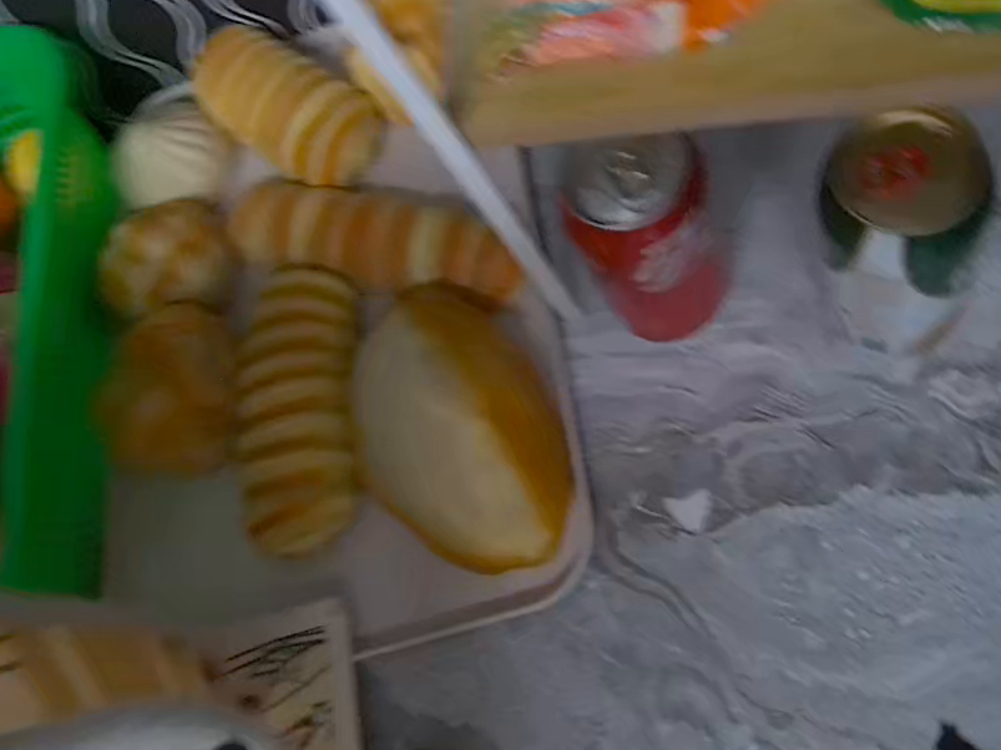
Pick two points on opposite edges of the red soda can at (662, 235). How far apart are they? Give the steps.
True span ≈ 5.5 cm
Endpoints: (581, 256), (710, 224)
Span in pixels = √((710 − 581)² + (256 − 224)²) = 133 px
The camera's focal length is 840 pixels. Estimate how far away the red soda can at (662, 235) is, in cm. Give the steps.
Distance = focal length × true span / span in pixels = 840 × 5.5 / 133 = 34.7 cm
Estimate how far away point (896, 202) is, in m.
0.304
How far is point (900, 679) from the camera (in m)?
0.349
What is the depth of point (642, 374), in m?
0.429
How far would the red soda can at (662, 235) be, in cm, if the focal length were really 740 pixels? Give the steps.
Distance = focal length × true span / span in pixels = 740 × 5.5 / 133 = 30.6 cm
